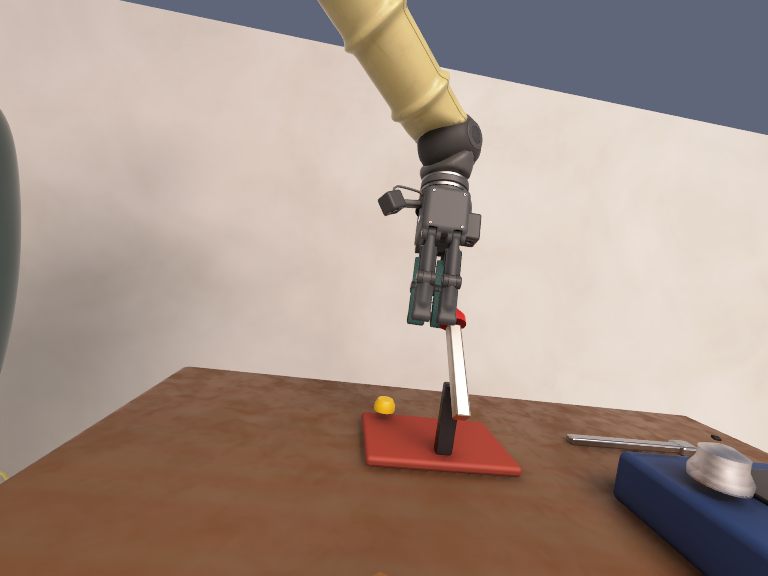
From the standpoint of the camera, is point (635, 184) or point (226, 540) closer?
point (226, 540)

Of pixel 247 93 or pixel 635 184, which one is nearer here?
pixel 247 93

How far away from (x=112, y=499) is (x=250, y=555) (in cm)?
13.0

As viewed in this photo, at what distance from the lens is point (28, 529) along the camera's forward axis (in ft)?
0.800

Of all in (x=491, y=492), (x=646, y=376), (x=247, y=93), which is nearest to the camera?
(x=491, y=492)

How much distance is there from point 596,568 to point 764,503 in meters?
0.169

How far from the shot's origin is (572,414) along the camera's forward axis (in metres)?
0.630

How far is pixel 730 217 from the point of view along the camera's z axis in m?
1.152

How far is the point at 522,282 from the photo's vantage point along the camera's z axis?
3.585 ft

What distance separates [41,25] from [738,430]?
2448 millimetres

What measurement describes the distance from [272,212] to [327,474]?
2.644 feet

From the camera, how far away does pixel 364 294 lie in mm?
1043

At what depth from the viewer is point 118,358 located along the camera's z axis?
0.983m

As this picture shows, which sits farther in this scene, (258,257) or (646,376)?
(646,376)

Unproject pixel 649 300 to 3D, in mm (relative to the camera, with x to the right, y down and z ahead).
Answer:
(870, 41, 1143)

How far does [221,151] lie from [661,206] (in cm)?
136.1

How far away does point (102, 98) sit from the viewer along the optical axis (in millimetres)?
933

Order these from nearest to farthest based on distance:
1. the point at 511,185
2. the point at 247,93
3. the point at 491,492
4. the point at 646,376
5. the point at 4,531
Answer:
1. the point at 4,531
2. the point at 491,492
3. the point at 247,93
4. the point at 511,185
5. the point at 646,376

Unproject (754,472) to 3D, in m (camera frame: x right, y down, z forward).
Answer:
(0.378, 0.188, 0.356)

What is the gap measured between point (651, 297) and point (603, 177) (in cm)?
42.5

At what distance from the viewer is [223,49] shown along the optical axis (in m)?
0.955

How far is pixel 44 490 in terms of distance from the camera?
281 mm

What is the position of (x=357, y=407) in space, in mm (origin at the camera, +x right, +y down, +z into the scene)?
(-40, 182, 530)
